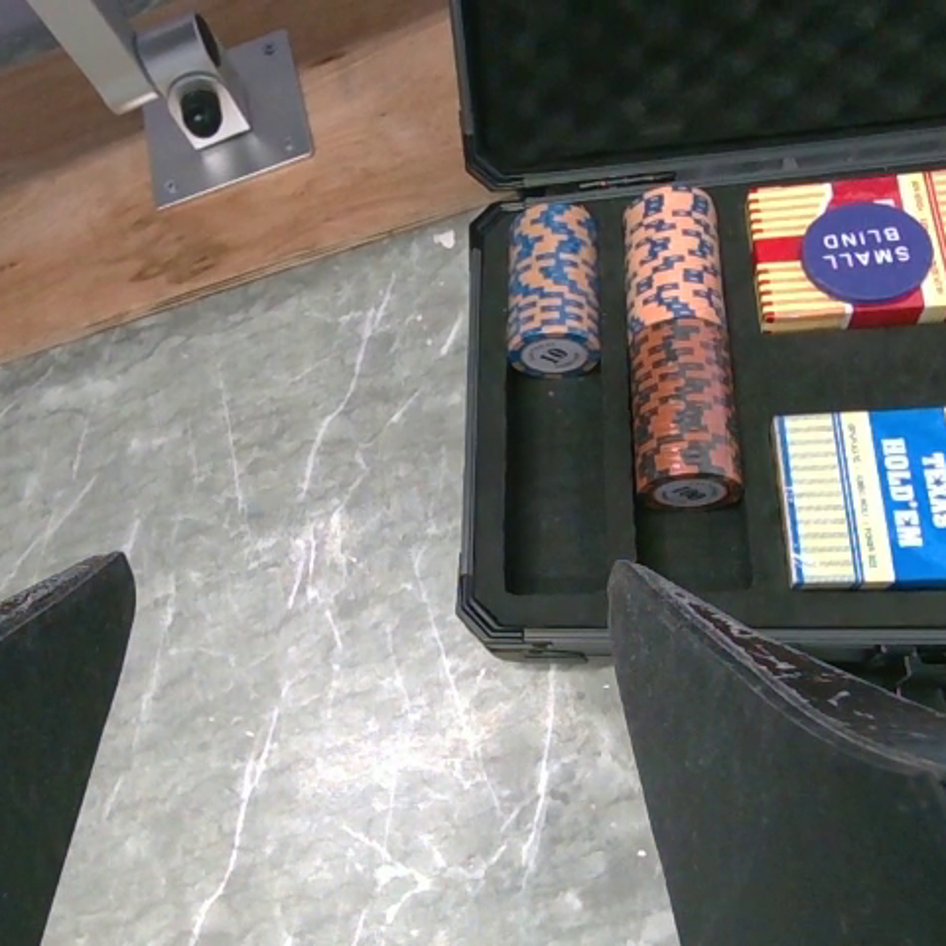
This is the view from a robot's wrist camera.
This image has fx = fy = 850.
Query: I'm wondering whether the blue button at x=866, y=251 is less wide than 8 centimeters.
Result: yep
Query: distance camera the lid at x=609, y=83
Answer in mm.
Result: approx. 388 millimeters
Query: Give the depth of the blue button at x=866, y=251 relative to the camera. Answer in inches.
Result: approx. 13.1 inches
